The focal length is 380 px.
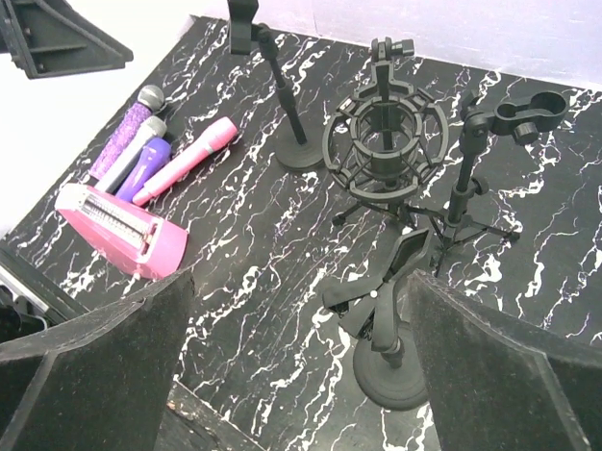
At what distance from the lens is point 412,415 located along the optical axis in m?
0.452

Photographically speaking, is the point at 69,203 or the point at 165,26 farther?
the point at 165,26

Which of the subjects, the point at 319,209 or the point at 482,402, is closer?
the point at 482,402

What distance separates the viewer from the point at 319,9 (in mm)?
756

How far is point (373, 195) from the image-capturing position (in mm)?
276

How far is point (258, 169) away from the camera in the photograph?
0.688 m

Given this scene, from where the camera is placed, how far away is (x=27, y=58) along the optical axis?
341mm

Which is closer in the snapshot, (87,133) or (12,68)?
(12,68)

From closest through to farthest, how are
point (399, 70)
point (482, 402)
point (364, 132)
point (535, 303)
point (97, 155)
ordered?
point (482, 402) < point (364, 132) < point (535, 303) < point (399, 70) < point (97, 155)

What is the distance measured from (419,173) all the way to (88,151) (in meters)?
0.800

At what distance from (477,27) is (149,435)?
721 millimetres

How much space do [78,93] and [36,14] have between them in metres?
0.572

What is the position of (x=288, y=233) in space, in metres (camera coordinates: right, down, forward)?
(-0.021, 0.012, 0.612)

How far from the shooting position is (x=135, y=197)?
70.3cm

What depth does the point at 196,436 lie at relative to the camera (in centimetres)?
50.9

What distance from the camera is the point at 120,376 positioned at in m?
0.091

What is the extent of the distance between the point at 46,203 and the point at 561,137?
3.162 feet

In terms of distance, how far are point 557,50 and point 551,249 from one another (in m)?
0.320

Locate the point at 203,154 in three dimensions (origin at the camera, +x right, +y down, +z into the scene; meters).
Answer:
(-0.183, -0.133, 0.707)

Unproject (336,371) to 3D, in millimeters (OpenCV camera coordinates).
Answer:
(47, 194, 498)

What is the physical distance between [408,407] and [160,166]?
23.25 inches

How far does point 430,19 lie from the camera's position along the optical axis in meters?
0.648

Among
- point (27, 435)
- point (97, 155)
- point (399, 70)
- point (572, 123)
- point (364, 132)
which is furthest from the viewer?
point (97, 155)
